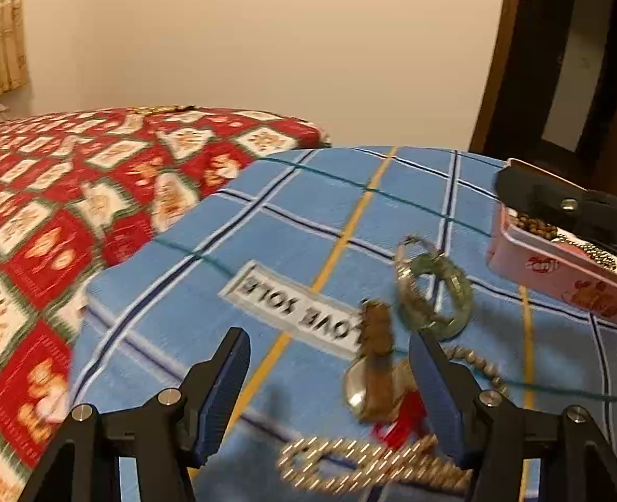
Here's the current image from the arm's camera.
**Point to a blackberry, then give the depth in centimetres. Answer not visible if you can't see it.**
not visible

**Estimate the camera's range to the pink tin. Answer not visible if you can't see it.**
19.4 cm

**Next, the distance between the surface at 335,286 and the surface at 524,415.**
16.0 cm

